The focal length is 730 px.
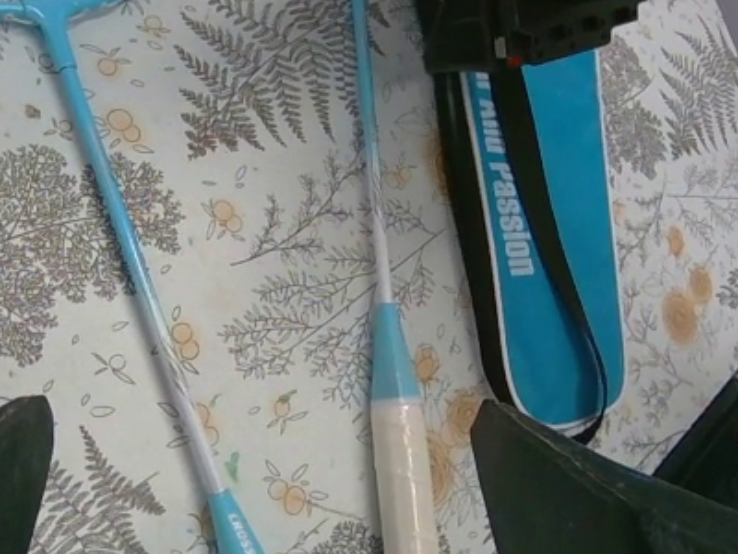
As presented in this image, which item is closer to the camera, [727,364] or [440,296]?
[440,296]

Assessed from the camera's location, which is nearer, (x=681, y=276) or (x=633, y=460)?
(x=633, y=460)

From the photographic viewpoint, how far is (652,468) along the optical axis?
484 millimetres

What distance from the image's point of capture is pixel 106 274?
288mm

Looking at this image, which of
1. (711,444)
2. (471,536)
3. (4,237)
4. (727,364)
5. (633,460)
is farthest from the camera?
(727,364)

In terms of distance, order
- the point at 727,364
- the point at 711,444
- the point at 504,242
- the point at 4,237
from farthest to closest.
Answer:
the point at 727,364
the point at 711,444
the point at 504,242
the point at 4,237

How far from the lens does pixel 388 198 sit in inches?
15.42

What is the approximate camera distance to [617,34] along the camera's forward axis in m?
0.558

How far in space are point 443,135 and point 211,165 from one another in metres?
0.143

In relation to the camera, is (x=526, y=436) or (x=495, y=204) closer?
(x=526, y=436)

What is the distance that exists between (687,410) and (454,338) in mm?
217

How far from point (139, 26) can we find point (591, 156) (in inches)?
11.29

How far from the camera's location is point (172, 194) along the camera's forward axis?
0.314 m

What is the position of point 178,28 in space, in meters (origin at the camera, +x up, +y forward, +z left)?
(0.114, 0.333, 0.088)

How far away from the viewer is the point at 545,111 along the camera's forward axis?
0.456 metres

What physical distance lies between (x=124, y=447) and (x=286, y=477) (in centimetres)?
7.7

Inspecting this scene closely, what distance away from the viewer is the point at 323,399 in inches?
13.41

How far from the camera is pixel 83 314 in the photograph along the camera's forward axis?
0.279 m

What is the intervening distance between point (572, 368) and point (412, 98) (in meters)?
0.175

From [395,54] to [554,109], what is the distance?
0.361 feet

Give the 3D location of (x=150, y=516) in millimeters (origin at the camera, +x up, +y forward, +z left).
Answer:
(-97, 278, 88)

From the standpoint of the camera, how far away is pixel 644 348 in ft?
1.654

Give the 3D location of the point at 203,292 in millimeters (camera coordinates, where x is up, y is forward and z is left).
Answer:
(-7, 313, 73)
